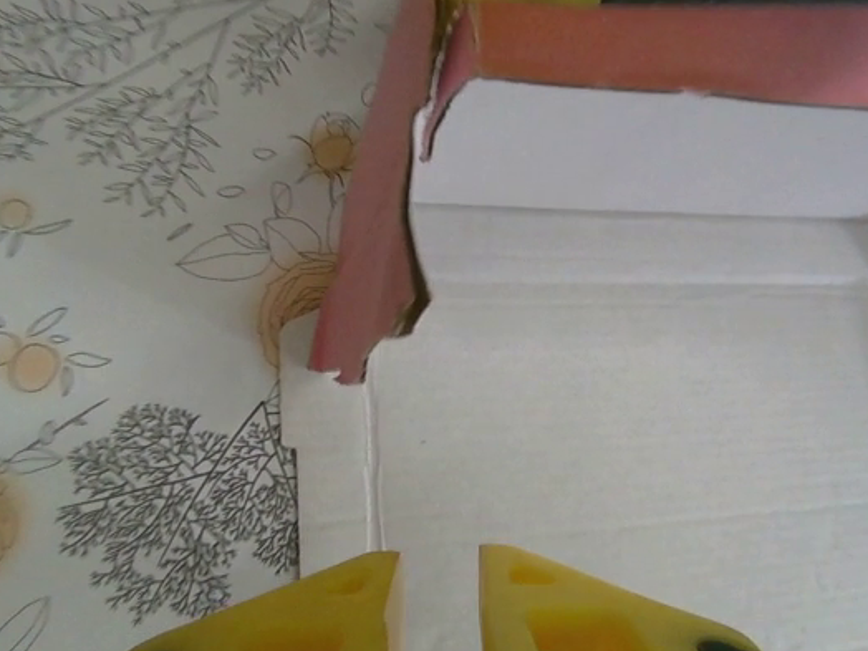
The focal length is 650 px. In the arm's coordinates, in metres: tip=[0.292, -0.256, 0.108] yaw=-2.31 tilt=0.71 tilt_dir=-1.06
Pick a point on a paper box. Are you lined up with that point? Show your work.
Paper box: at (668, 381)
Going straight down, the gripper lands at: (351, 533)
Offset right in the image ~ 0.105 m
Offset up in the image ~ 0.045 m
Image right, in the arm's axes = (cos(yaw), sin(yaw)) = (cos(-2.31), sin(-2.31)) = (-0.674, -0.739)
Image up, in the arm's axes = (-sin(yaw), cos(yaw)) = (0.739, -0.674)
Move = offset right * image right + offset up * image up = 0.105 * (-0.674, -0.739) + 0.045 * (0.739, -0.674) = (-0.038, -0.108) m
Target = tip + move = (0.292, -0.256) + (-0.038, -0.108) = (0.254, -0.364) m
Length of the move = sqrt((-0.038)**2 + (-0.108)**2) = 0.114 m
Lined up (within 0.02 m)? 0.114 >= 0.02, so no
